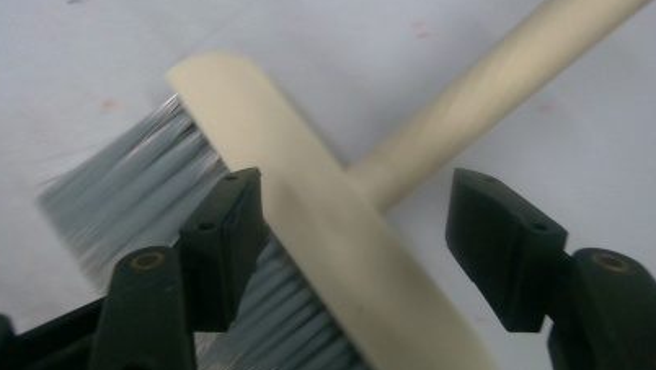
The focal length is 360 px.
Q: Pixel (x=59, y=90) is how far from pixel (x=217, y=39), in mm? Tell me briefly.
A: About 68 mm, straight-line.
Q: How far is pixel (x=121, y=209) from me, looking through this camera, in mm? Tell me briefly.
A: 139 mm.
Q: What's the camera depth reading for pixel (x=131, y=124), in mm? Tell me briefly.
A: Roughly 146 mm.
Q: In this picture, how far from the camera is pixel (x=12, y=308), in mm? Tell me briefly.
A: Estimated at 130 mm.
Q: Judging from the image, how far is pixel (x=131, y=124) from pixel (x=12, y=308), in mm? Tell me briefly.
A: 80 mm
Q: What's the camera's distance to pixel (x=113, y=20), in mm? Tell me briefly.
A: Close to 152 mm.
